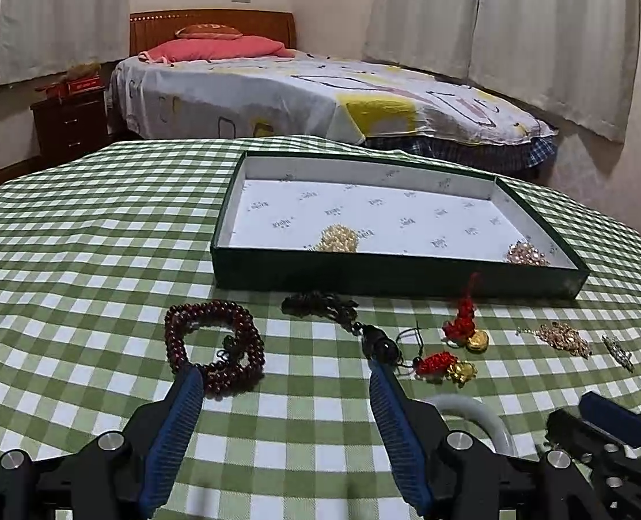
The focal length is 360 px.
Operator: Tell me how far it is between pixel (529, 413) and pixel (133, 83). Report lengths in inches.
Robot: 79.9 inches
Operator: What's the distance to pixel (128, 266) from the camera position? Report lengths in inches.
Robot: 10.0 inches
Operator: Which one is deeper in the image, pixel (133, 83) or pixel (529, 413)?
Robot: Pixel (133, 83)
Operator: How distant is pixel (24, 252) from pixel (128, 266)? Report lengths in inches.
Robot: 5.1 inches
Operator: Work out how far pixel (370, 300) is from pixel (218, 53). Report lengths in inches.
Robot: 82.6 inches
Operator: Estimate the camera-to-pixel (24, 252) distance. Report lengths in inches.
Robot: 10.0 inches
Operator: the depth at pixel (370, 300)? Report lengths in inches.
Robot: 9.9 inches
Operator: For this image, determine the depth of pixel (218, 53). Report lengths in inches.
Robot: 70.9 inches
